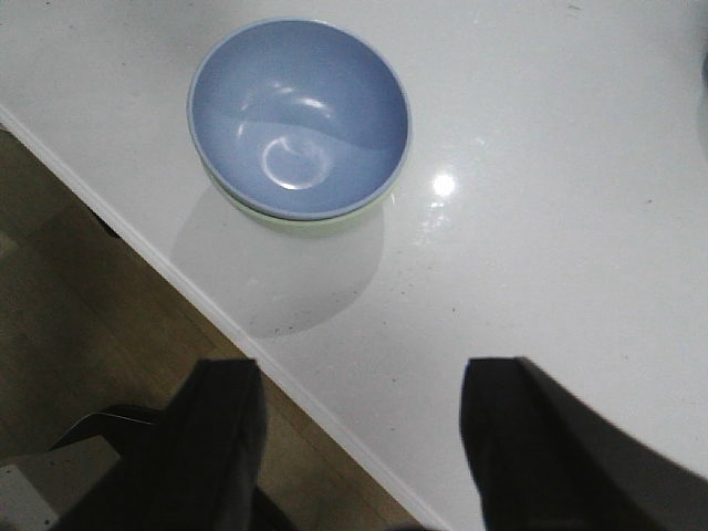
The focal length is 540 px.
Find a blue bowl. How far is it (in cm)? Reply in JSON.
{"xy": [299, 110], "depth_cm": 38.6}
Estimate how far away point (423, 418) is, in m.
0.32
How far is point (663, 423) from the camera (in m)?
0.32
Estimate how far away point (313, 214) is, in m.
0.31
